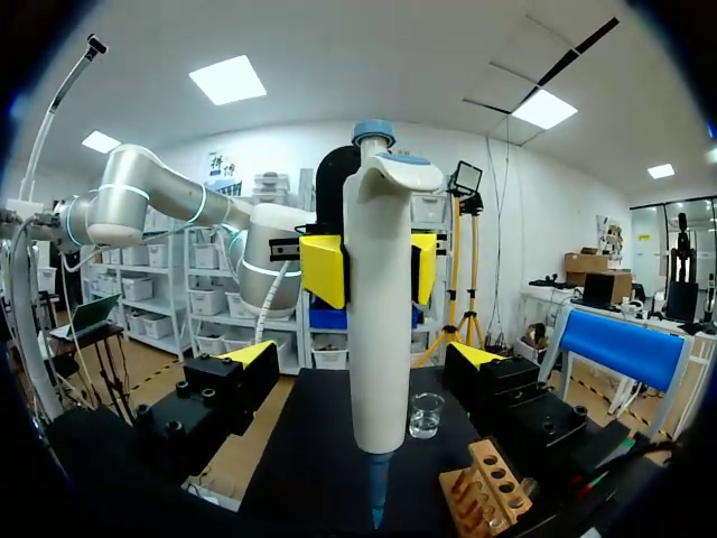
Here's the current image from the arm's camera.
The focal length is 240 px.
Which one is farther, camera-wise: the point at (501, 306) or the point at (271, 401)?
point at (501, 306)
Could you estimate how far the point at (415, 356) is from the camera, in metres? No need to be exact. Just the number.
1.9
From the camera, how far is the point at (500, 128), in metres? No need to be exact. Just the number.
2.1
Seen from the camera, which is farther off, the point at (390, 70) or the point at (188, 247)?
point at (188, 247)
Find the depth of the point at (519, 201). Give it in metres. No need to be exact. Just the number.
2.4
